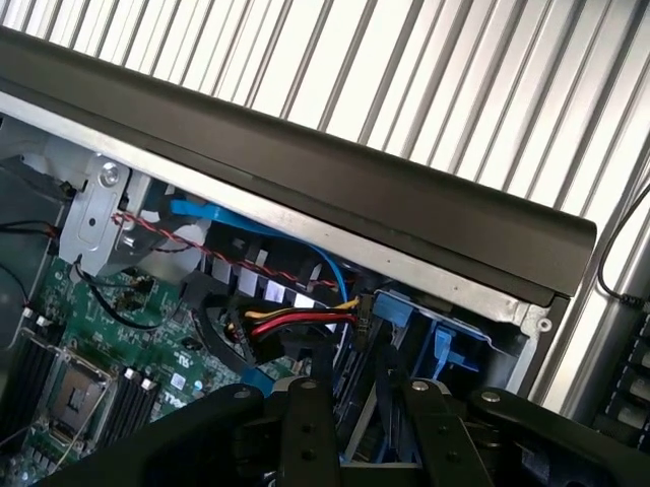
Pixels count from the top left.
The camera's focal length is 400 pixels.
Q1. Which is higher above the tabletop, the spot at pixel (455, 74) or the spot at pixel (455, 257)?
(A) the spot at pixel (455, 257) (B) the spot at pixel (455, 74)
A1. A

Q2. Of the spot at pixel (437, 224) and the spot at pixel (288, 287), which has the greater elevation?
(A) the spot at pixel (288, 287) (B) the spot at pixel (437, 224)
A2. B

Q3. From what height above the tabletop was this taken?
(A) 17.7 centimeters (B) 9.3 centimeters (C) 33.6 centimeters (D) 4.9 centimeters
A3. C

